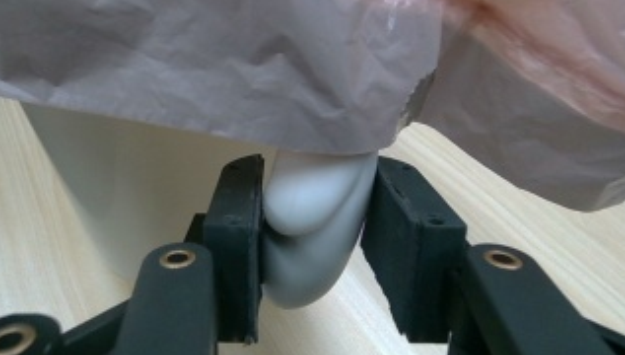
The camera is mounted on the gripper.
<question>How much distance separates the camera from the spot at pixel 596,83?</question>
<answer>~7.3 centimetres</answer>
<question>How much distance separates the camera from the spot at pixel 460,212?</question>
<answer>~36.4 centimetres</answer>
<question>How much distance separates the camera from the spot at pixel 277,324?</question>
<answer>~27.0 centimetres</answer>
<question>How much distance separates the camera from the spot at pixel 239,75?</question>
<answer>~7.0 centimetres</answer>
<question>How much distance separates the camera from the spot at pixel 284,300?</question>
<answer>~9.0 centimetres</answer>
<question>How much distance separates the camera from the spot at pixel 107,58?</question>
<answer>~6.7 centimetres</answer>
